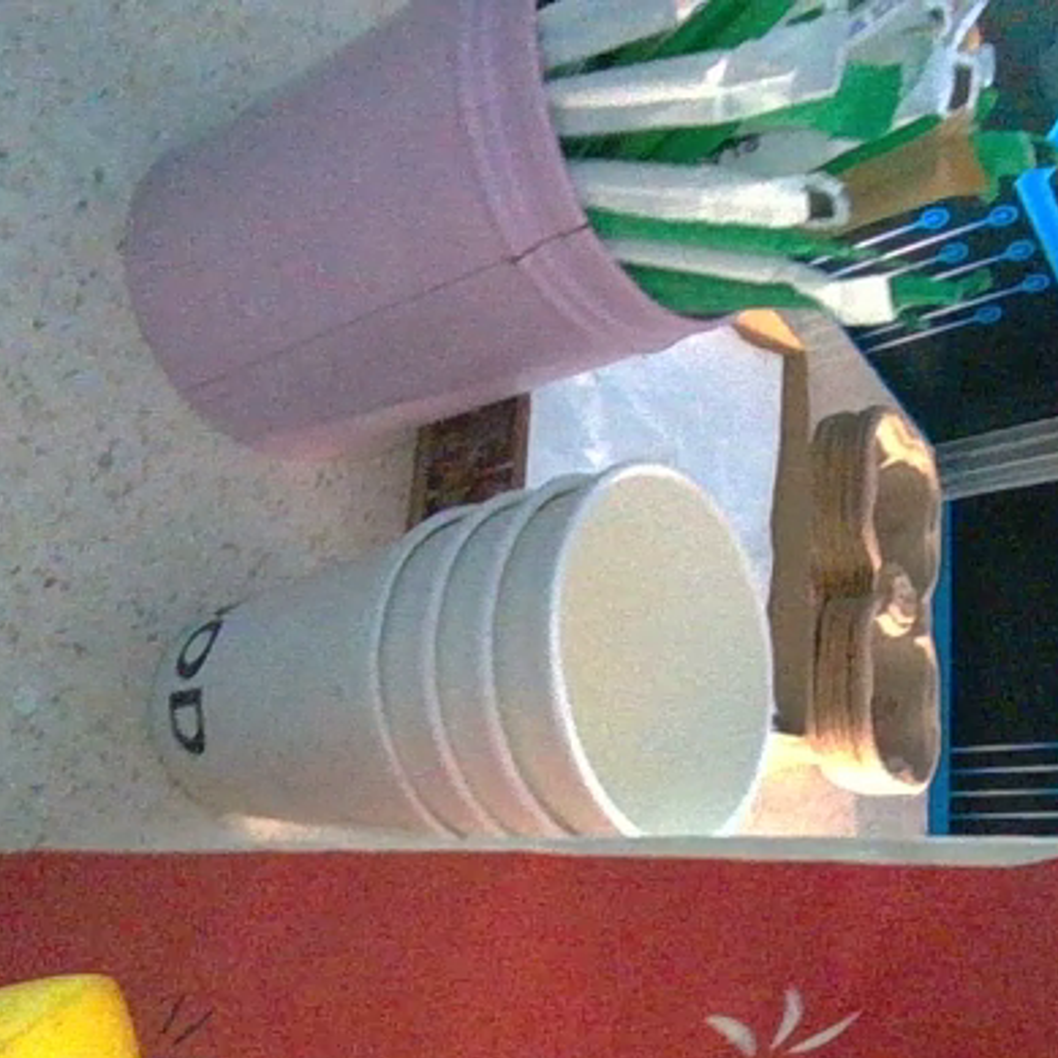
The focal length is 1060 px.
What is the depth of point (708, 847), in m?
0.136
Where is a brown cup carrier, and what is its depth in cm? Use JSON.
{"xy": [874, 482], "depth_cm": 58.0}
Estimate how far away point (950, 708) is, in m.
0.888
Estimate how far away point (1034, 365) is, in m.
0.817
